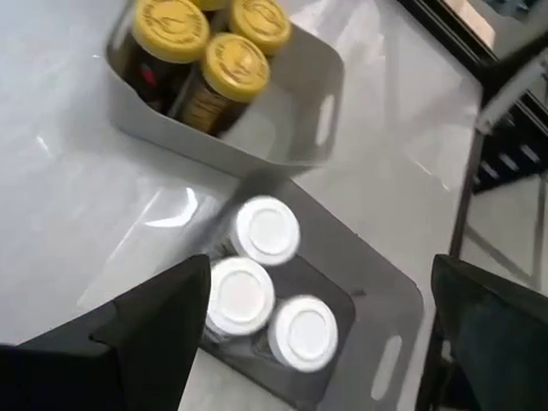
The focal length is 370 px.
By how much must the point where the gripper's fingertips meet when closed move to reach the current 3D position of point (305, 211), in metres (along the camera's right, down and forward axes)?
(0.011, -0.015, 0.201)

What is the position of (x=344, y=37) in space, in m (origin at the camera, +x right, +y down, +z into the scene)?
(0.097, -0.231, 0.503)

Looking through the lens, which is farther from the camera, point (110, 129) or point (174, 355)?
point (110, 129)

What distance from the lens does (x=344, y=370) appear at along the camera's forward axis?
348mm

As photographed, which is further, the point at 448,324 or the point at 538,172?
the point at 538,172

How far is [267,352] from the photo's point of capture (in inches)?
9.31

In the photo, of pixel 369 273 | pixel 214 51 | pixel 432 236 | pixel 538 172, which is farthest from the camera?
pixel 538 172

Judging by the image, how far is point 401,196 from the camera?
1.526ft

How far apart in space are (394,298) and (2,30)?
0.405 m

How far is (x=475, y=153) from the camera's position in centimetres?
57.4

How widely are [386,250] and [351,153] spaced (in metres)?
0.124

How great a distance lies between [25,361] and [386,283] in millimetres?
326

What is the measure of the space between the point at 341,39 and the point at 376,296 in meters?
0.347

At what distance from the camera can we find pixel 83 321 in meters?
0.067

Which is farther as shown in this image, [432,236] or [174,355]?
[432,236]

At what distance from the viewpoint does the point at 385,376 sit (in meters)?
0.331

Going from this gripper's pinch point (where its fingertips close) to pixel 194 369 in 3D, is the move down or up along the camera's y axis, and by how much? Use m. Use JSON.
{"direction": "down", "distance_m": 0.112}

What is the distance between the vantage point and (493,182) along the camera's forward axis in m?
0.786

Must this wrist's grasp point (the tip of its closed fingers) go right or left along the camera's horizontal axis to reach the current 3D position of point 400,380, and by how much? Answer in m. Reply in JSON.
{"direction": "right", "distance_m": 0.091}

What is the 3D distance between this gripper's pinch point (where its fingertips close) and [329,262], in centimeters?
25.2

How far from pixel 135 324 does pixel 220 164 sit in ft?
0.943

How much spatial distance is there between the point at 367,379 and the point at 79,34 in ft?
1.328

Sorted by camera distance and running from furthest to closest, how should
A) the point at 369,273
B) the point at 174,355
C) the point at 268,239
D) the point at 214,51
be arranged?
1. the point at 369,273
2. the point at 214,51
3. the point at 268,239
4. the point at 174,355

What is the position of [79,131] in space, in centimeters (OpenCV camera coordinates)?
(-16.1, -6.1, 31.3)

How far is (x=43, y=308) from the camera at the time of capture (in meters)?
0.268

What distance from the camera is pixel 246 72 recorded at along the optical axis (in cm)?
26.6

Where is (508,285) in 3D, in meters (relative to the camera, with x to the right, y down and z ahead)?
(0.053, 0.018, 0.080)
